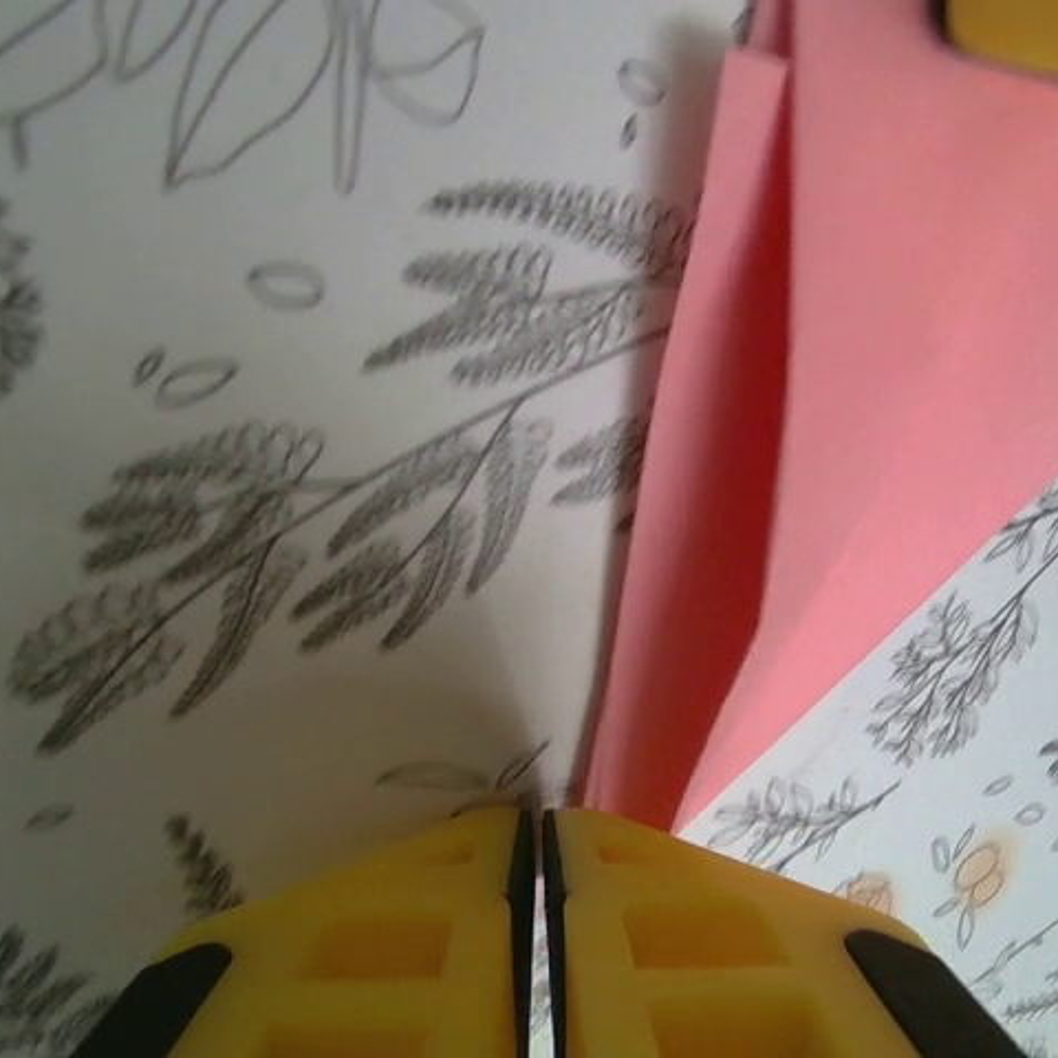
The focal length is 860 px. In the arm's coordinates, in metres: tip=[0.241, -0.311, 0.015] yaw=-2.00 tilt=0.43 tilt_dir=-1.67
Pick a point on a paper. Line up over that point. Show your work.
Paper: pixel (911, 331)
Spot straight below the gripper: (533, 838)
Offset right in the image: about 0.044 m
Offset up in the image: about 0.053 m
Image right, in the arm's axes = (cos(yaw), sin(yaw)) = (cos(-2.00), sin(-2.00)) = (-0.416, -0.909)
Image up, in the arm's axes = (-sin(yaw), cos(yaw)) = (0.909, -0.416)
Move = offset right * image right + offset up * image up = 0.044 * (-0.416, -0.909) + 0.053 * (0.909, -0.416) = (0.030, -0.062) m
New position = tip + move = (0.241, -0.311) + (0.030, -0.062) = (0.271, -0.373) m
Length of the move = sqrt(0.030^2 + (-0.062)^2) = 0.069 m
Lined up already (within 0.02 m)? 0.069 >= 0.02, so no
